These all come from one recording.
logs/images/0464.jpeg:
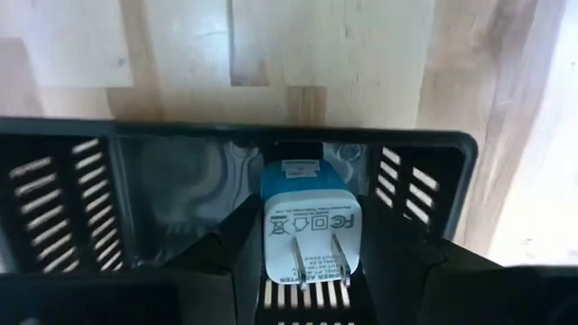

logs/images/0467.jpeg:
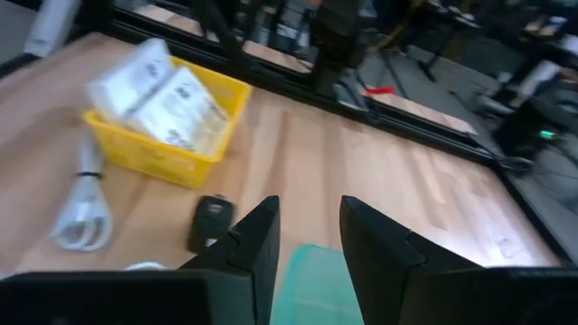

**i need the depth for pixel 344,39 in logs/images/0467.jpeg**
0.413 m

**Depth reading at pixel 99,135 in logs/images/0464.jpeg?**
0.098 m

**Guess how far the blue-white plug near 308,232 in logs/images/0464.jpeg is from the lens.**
0.096 m

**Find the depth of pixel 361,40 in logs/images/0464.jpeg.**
0.128 m

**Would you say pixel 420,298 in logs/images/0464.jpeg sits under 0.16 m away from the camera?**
yes

